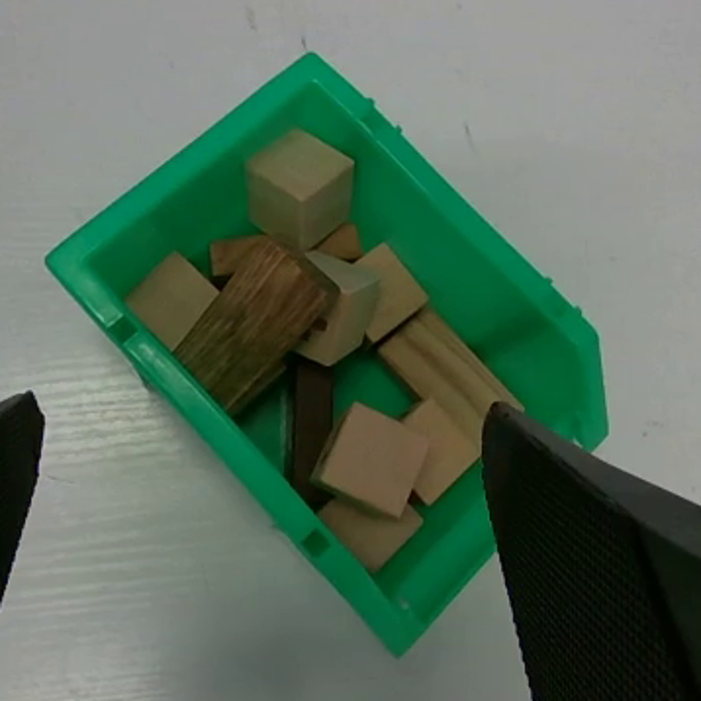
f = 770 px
How far is the dark brown block located at [253, 327] laterally from where the fingertips are in mm? Tell me briefly.

7 mm to the left, more or less.

Left/right offset of the wood blocks located at [369, 461] with respect to the end effector in mm? Tell me briefly.

Something like 33 mm to the right.

Lateral offset, tool tip to the small green bin located at [496, 267] in mm? Tell me briefly.

It comes to 75 mm to the right.

How far ahead, along the approach direction, is the small green bin located at [496, 267] from the gripper fingers in mm? Tell me briefly.

99 mm along the approach axis.

How far forward of the tool tip is the wood blocks located at [369, 461], along the tool axis in mm? Tell me briefly.

Looks like 46 mm.

Sideways distance, fingertips to the light tan cube located at [300, 190] in mm? Tell me briefly.

9 mm to the right or so.

how far ahead of the gripper tips is the dark brown block located at [253, 327] along its axis
(in mm) Tell me briefly.

The dark brown block located at [253, 327]: 83 mm.

